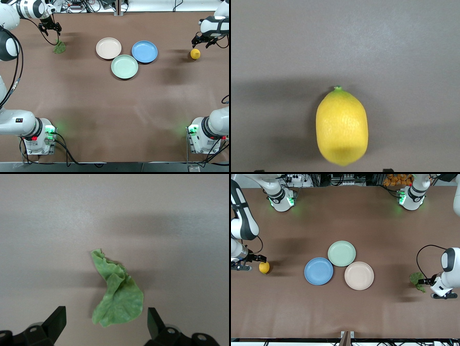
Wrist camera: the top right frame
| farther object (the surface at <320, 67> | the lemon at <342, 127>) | The surface at <320, 67> |
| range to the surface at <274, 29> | 24.2 cm |
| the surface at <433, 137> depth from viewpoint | 26.7 cm |
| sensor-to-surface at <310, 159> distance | 26.5 cm |
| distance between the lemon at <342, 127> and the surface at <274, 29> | 14.4 cm |
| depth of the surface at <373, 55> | 25.0 cm |
